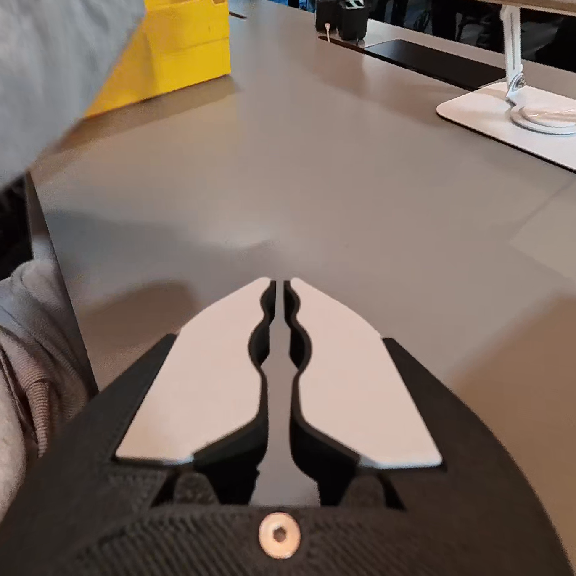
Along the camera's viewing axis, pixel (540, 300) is 25.2 cm out.
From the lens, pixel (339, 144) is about 41.9 cm away.
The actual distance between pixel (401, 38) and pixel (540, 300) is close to 68.1 cm.
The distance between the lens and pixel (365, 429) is 7.0 cm.
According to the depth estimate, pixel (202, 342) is 9.3 cm from the camera.
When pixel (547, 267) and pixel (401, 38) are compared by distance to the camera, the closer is pixel (547, 267).
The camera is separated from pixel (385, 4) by 226.1 cm.
